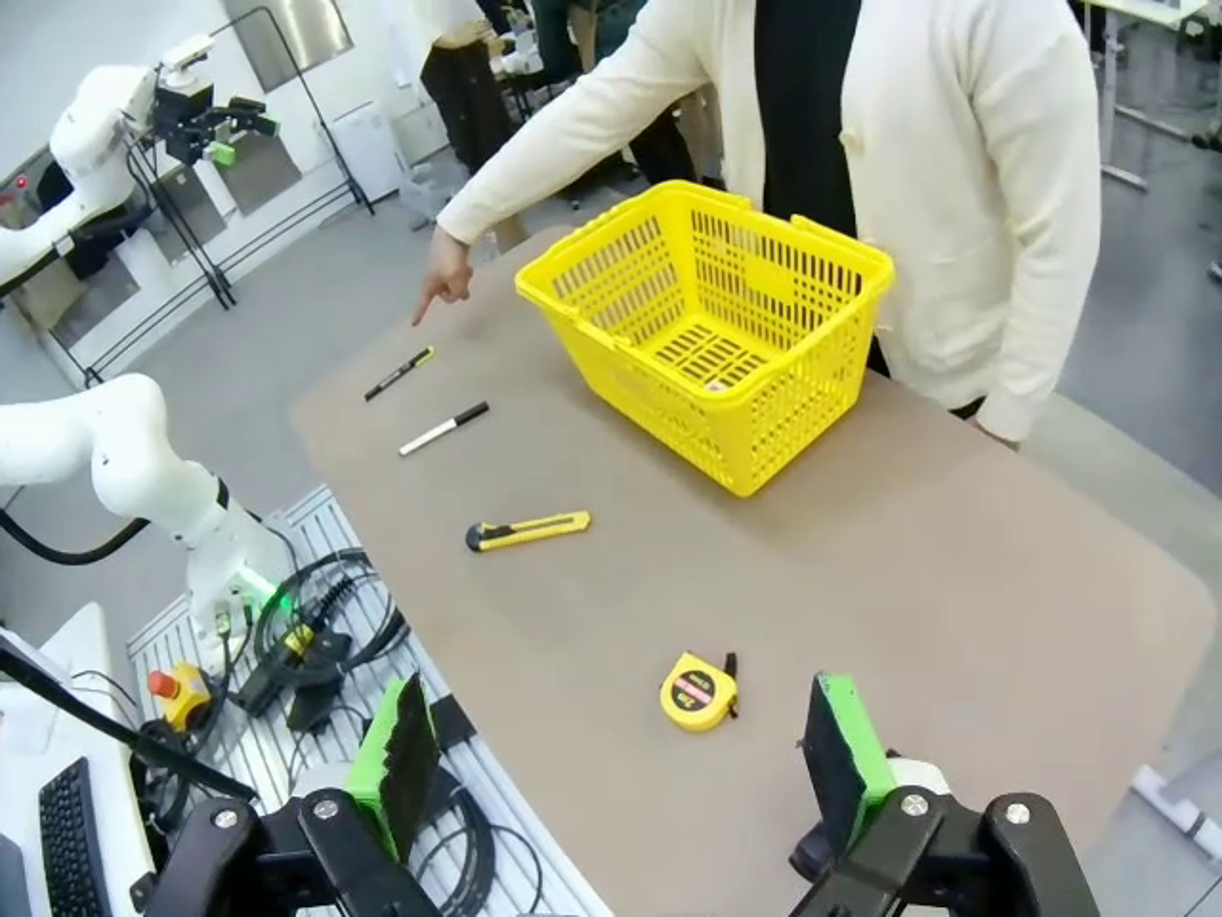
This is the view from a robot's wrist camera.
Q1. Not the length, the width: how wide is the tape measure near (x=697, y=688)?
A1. About 6.4 cm across.

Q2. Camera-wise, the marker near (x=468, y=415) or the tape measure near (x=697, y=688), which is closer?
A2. The tape measure is the nearer one.

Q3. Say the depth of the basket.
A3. It's 90.1 cm away.

